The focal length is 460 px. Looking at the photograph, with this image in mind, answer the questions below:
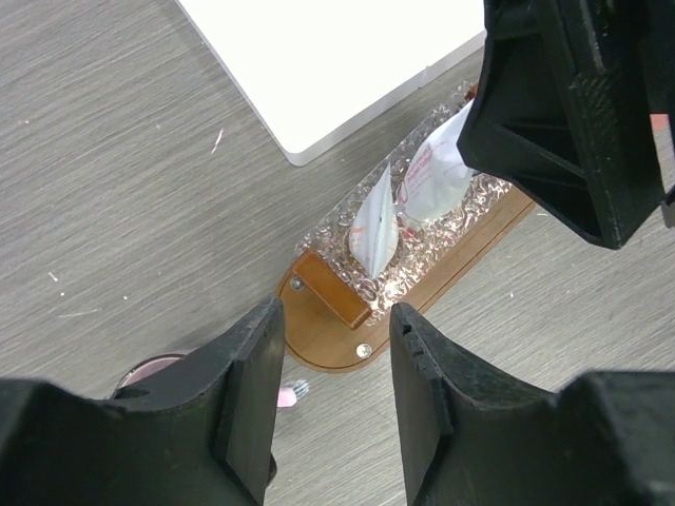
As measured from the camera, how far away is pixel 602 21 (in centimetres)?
8.6

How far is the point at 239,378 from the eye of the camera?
8.5 cm

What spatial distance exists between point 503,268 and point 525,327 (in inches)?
2.13

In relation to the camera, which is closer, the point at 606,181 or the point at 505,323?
the point at 606,181

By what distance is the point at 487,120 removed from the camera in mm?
152

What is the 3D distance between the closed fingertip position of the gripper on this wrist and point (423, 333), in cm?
4.7

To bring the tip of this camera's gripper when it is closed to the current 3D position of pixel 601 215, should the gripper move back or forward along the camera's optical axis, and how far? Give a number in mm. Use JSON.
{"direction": "back", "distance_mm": 34}

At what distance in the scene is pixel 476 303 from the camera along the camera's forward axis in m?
0.393

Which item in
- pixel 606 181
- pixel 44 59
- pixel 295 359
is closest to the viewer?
pixel 606 181

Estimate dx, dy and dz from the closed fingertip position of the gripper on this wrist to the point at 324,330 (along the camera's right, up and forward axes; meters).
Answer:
(-0.010, -0.043, 0.216)

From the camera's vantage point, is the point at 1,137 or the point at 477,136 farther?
the point at 1,137

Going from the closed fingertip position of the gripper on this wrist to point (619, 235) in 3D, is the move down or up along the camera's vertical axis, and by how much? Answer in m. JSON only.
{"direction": "up", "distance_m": 0.023}

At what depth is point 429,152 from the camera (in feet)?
0.845

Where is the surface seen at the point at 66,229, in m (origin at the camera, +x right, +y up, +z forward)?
(-0.239, 0.021, 0.402)

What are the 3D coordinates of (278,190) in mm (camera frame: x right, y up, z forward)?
(-52, 55, 405)

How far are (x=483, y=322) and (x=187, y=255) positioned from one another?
0.264m

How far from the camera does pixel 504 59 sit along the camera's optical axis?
124 millimetres

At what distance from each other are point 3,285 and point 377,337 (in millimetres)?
328

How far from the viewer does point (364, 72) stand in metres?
0.379

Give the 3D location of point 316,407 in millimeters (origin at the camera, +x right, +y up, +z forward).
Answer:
(-17, -131, 385)

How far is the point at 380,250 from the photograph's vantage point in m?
0.235

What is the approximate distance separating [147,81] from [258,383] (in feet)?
1.299

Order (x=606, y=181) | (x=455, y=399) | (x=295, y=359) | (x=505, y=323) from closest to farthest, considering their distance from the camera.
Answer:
(x=455, y=399), (x=606, y=181), (x=295, y=359), (x=505, y=323)

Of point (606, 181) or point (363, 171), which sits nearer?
point (606, 181)

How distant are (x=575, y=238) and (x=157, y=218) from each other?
36.9cm

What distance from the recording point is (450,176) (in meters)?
0.248
